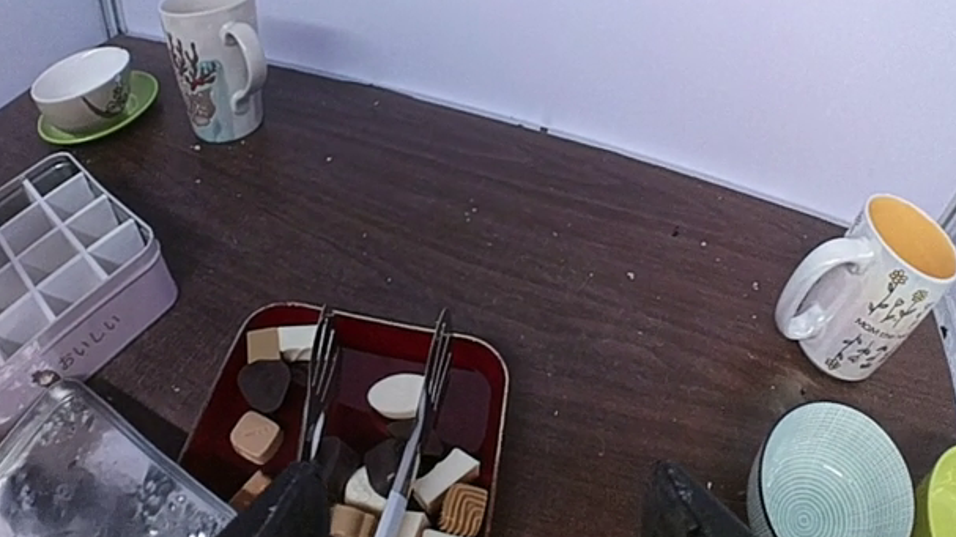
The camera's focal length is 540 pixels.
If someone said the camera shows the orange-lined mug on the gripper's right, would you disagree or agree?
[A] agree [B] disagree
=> [A] agree
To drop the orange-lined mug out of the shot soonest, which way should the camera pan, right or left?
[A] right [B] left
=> [B] left
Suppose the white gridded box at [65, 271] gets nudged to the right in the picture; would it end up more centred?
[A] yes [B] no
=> [A] yes
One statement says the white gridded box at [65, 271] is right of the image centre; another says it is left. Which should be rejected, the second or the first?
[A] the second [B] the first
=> [B] the first
